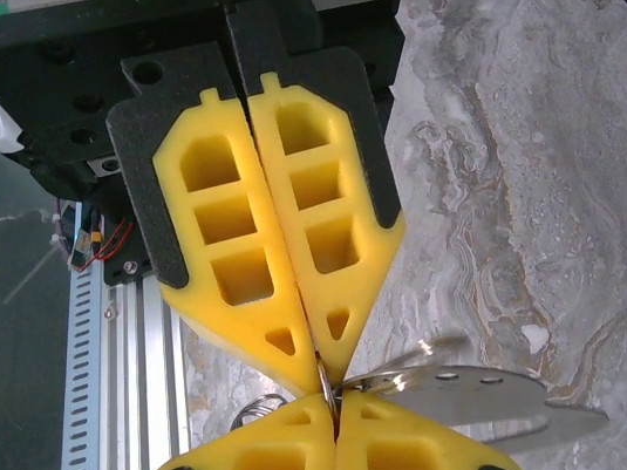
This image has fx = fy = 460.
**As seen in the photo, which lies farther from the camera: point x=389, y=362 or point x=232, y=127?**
Between point x=232, y=127 and point x=389, y=362, the one that lies farther from the camera is point x=389, y=362.

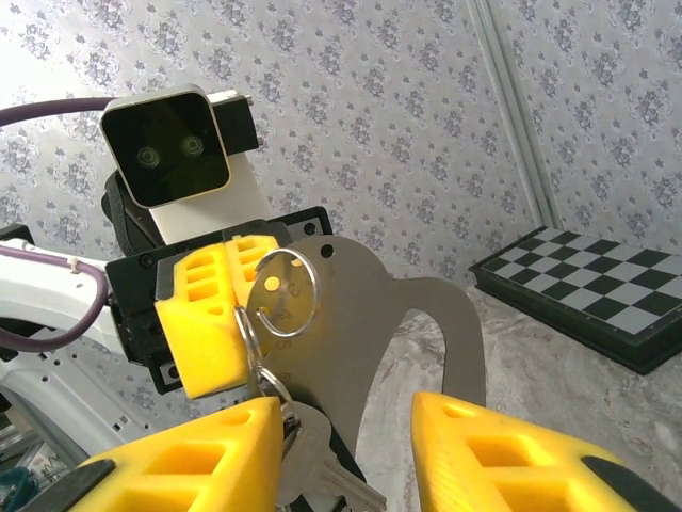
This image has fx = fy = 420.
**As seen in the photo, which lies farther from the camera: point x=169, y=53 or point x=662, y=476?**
Between point x=662, y=476 and point x=169, y=53, the one that lies farther from the camera is point x=169, y=53.

